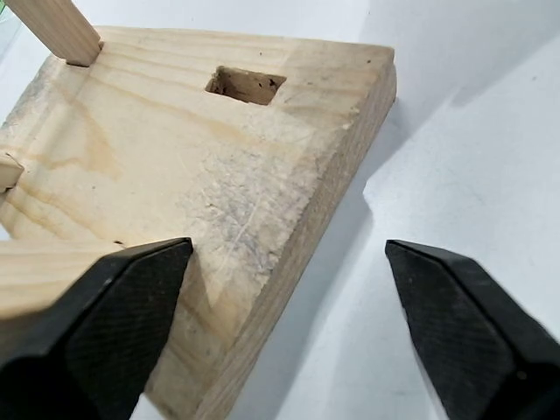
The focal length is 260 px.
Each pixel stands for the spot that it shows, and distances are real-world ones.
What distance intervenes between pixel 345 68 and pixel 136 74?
0.366 feet

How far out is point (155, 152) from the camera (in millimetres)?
120

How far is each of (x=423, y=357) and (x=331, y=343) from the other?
3.1cm

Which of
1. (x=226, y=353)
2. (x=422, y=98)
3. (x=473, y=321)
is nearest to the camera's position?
(x=473, y=321)

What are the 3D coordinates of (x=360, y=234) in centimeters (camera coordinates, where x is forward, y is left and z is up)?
(10.3, -2.9, -0.2)

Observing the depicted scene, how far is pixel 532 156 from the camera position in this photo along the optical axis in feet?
0.293

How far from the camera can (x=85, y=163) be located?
0.129 meters

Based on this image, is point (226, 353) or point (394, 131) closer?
point (226, 353)

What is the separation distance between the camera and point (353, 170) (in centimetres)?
10.8

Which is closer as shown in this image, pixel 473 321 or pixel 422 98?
pixel 473 321

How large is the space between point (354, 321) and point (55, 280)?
93 millimetres

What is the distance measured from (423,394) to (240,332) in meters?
0.058

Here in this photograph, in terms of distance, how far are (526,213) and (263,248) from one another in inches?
3.35

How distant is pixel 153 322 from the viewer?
0.076 meters

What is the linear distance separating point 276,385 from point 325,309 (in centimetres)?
3.2

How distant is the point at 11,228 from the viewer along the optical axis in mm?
136

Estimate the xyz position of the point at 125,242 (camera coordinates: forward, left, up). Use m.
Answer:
(0.104, 0.063, -0.005)

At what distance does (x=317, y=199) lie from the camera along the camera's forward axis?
0.090 m

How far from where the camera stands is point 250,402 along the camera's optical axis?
0.096 m

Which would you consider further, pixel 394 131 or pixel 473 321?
pixel 394 131

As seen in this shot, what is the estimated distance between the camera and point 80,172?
12.8cm

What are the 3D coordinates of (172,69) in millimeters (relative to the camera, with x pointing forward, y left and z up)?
(131, 56, 79)

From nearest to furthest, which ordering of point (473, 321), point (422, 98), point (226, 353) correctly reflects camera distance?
1. point (473, 321)
2. point (226, 353)
3. point (422, 98)
